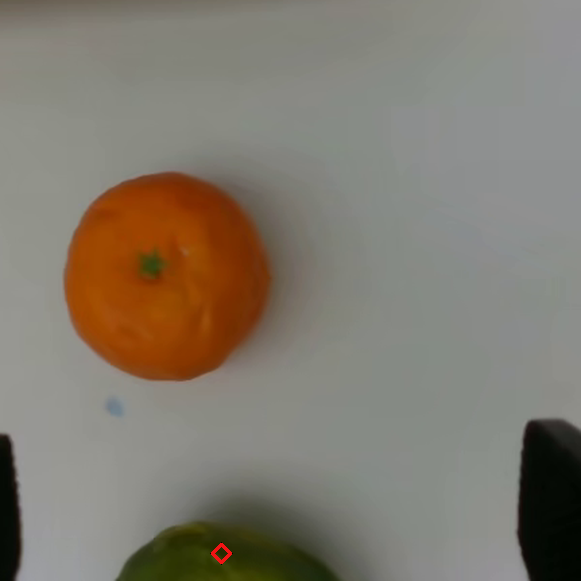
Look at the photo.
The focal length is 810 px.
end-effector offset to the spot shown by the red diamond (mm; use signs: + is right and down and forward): -10, 121, 118
